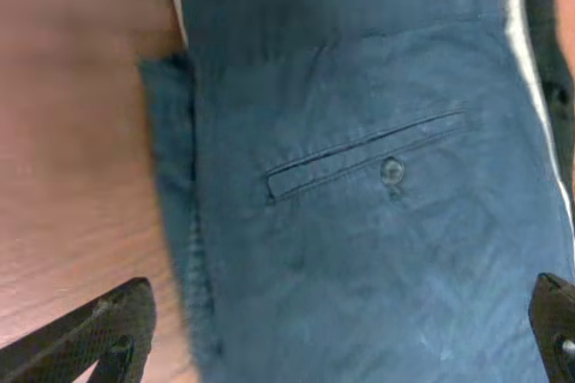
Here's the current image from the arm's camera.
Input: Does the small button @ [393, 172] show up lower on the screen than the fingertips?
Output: No.
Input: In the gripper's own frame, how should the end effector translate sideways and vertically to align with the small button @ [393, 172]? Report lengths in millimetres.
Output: 31 millimeters to the right / 27 millimeters down.
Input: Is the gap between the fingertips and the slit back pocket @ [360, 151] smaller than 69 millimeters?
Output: No.
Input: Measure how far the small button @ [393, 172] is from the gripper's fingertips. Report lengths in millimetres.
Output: Approximately 139 millimeters.
